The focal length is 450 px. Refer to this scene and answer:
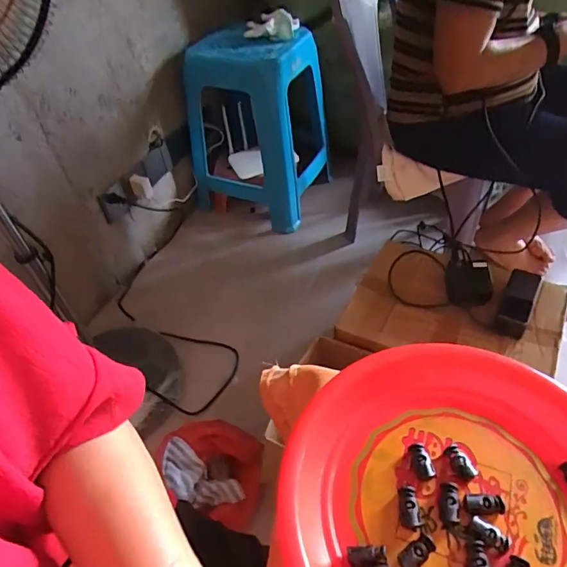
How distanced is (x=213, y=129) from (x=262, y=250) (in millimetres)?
369

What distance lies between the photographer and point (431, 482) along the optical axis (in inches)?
13.69

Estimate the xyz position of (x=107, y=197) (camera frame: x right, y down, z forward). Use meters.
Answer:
(-0.421, -0.207, 1.079)

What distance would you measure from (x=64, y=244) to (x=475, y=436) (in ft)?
2.920

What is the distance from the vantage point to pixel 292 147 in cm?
132.5

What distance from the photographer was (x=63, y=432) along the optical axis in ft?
0.942

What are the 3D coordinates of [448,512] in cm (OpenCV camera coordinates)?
(11.9, 16.5, 32.6)

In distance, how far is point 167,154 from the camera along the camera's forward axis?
4.084 feet

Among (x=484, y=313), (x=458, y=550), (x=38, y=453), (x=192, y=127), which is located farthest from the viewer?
(x=192, y=127)

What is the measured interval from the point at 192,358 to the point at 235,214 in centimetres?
47.9

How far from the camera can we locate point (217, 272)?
124.9 cm

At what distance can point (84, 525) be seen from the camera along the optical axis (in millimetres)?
273

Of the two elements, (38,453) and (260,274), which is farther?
(260,274)

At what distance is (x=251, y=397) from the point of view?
1.036 meters

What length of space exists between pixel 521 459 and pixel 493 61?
2.477 feet

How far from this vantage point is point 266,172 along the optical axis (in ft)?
4.347

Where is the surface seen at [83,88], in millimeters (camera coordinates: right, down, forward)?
(-415, -406, 937)

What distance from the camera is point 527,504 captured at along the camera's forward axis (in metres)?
0.334

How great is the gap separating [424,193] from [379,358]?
692 millimetres

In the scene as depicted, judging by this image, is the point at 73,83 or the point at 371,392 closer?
the point at 371,392

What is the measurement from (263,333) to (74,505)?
815 mm

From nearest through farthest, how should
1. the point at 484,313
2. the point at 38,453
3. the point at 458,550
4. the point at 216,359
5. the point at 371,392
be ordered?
the point at 38,453
the point at 458,550
the point at 371,392
the point at 484,313
the point at 216,359

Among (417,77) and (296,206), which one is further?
(296,206)
